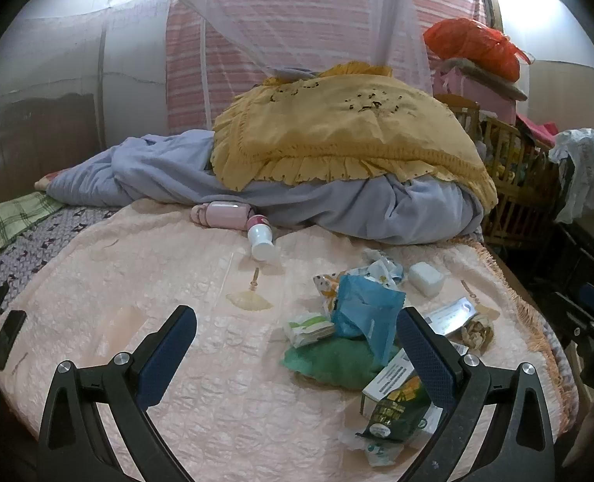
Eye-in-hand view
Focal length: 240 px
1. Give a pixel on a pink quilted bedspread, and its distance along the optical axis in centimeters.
(144, 270), 39.3 cm
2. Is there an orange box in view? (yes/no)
no
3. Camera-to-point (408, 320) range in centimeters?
9.2 cm
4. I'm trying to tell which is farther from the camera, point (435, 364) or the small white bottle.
the small white bottle
